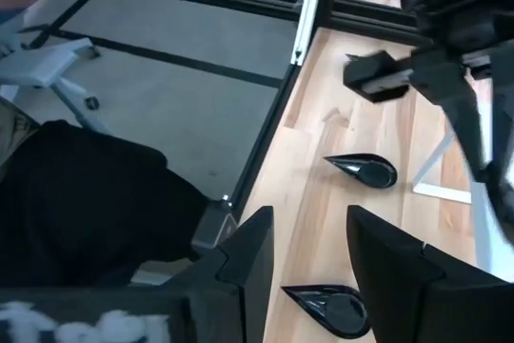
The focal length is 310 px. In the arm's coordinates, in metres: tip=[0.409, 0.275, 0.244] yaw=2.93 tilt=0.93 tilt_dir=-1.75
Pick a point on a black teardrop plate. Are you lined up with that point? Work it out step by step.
Black teardrop plate: at (330, 301)
Where the gripper would land, going straight down: (310, 314)
Gap right in the picture ≈ 0.020 m
Gap up in the picture ≈ 0.012 m
Picture right, in the arm's axes = (cos(yaw), sin(yaw)) = (cos(2.93), sin(2.93)) = (-0.978, 0.210)
Picture up, in the arm's axes = (-sin(yaw), cos(yaw)) = (-0.210, -0.978)
Move = gap right × picture right + gap up × picture up = 0.020 × (-0.978, 0.210) + 0.012 × (-0.210, -0.978) = (-0.022, -0.008) m
New position = tip + move = (0.409, 0.275) + (-0.022, -0.008) = (0.387, 0.267) m
Distance to move = √((-0.022)² + (-0.008)²) = 0.023 m
Lined up (within 0.02 m)? 0.023 ≥ 0.02, so no
